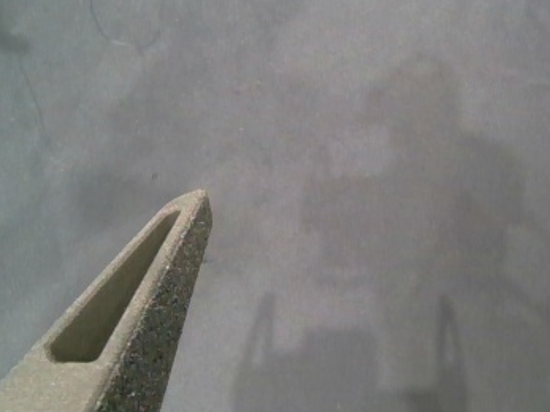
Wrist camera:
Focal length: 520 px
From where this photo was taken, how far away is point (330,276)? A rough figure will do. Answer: 30 centimetres
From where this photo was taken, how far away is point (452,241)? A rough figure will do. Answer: 29 centimetres
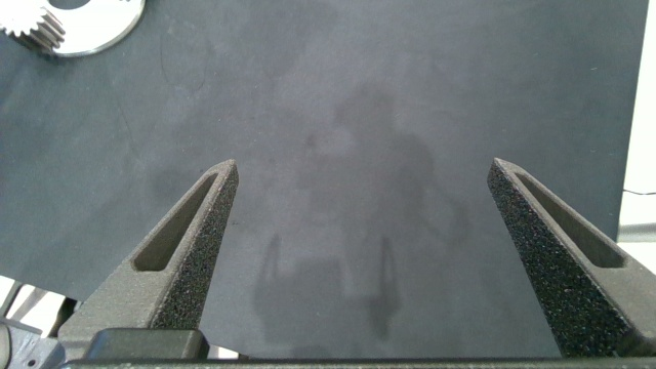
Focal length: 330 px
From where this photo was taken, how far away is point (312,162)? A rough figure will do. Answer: 32 centimetres
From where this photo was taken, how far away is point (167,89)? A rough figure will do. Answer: 33 centimetres
